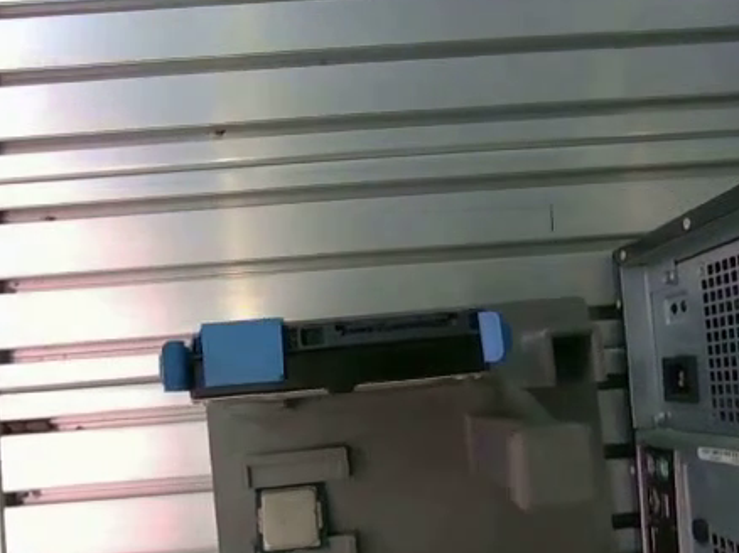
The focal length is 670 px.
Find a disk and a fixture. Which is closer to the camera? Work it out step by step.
Disk: at (339, 349), depth ~ 22.4 cm
Fixture: at (405, 454), depth ~ 37.0 cm
Depths: 22.4 < 37.0
Closer to the camera: disk
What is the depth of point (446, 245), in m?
0.384
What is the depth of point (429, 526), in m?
0.369
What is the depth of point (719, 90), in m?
0.391
